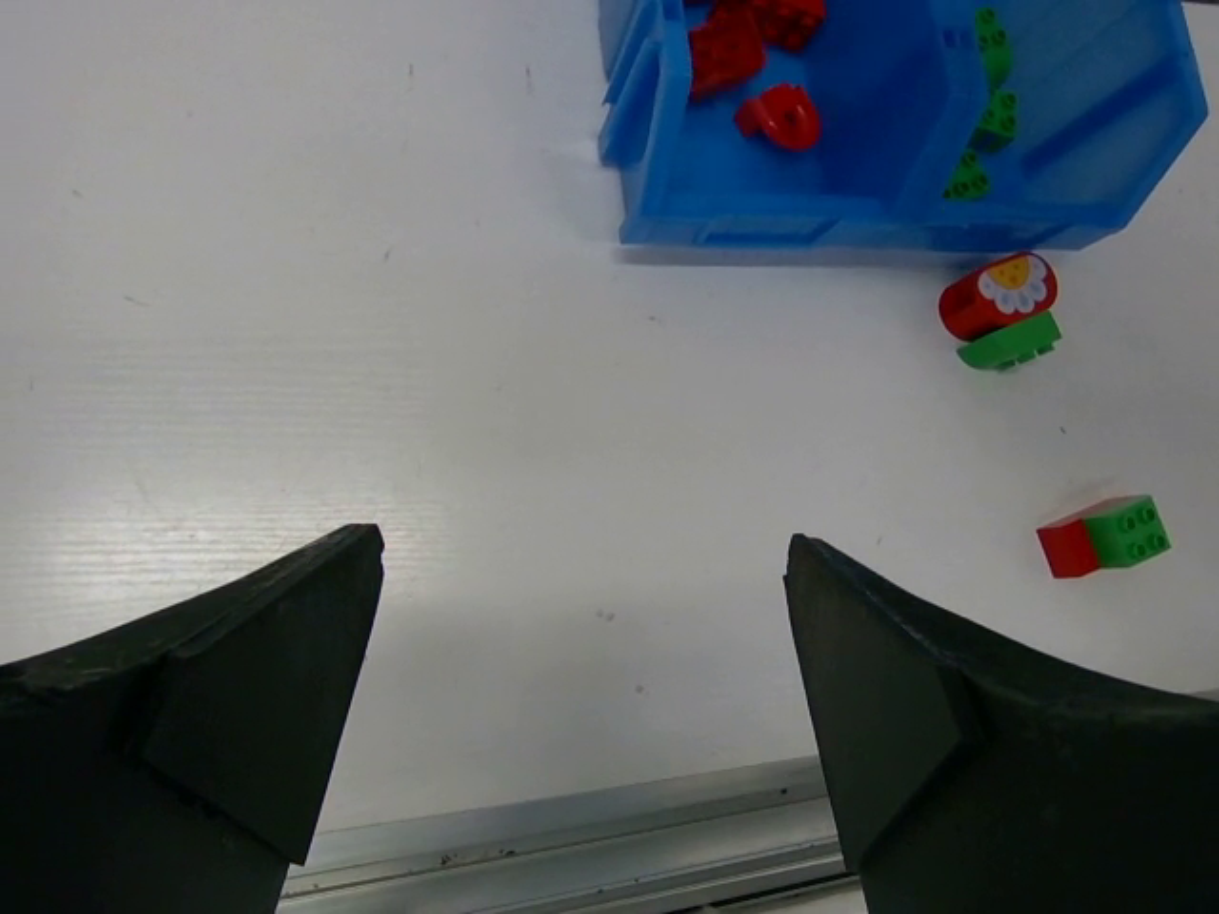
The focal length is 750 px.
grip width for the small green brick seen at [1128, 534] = 38 mm
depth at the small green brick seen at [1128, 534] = 424 mm
